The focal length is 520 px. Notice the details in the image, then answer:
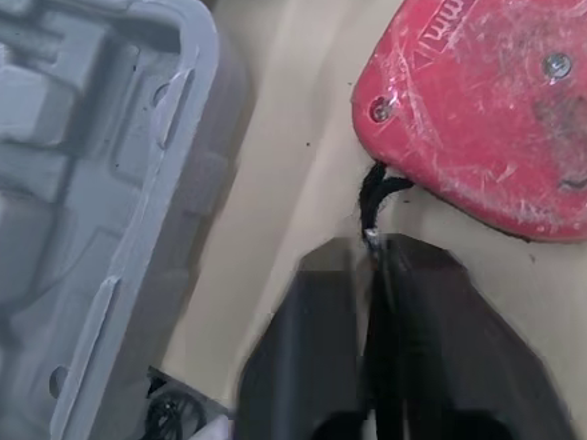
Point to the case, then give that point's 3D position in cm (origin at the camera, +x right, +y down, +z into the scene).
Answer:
(47, 87), at (-5.6, -3.0, 12.1)

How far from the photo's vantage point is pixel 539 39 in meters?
0.084

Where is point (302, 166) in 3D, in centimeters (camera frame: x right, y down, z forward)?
(0.2, -1.1, 11.0)

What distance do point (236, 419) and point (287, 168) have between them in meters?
0.059

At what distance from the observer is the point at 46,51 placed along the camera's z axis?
0.436ft

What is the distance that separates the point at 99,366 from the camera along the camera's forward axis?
10.4 cm

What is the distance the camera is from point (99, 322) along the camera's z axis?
0.338 feet

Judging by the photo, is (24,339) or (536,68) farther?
(24,339)

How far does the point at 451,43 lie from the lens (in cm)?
8.8

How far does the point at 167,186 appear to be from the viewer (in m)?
0.101

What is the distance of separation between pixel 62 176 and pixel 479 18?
10.2 cm

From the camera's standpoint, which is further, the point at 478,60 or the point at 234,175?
the point at 234,175

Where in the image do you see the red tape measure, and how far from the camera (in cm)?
(567, 87), 8.2 cm

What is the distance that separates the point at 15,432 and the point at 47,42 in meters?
0.097

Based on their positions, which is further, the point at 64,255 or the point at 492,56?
the point at 64,255

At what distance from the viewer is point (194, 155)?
0.103 metres

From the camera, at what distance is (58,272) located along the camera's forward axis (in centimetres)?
13.0

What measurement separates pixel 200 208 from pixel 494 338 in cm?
6.6

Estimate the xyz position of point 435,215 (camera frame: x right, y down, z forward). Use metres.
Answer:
(0.027, -0.001, 0.100)
